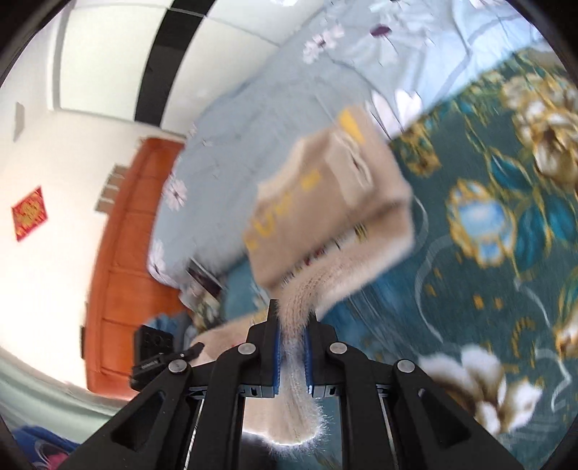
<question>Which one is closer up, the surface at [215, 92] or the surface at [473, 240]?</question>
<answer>surface at [473, 240]</answer>
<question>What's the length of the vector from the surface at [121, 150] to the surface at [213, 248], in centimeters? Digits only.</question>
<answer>146.6</answer>
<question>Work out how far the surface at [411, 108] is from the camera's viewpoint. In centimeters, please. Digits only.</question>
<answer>20.1</answer>
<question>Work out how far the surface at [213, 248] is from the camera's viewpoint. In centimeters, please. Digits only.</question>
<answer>66.1</answer>
